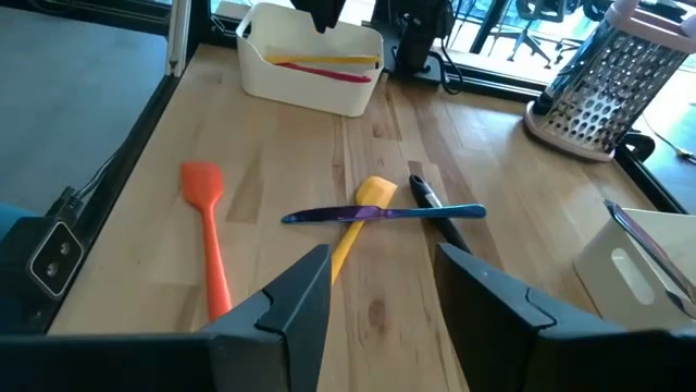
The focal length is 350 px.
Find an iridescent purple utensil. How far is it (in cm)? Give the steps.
Location: (351, 212)
Opposite edges: (288, 215), (485, 210)
Span in pixels = √((485 − 288)² + (215 − 210)²) = 197 px
Real span ≈ 22.2 cm
Distance = focal length × real span / span in pixels = 350 × 22.2 / 197 = 39.4 cm
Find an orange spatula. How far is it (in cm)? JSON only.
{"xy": [201, 175], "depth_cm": 36.8}
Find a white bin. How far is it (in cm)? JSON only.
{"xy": [284, 34], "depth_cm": 53.8}
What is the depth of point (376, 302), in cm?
32.5
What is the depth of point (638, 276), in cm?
35.0
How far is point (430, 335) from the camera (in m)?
0.314
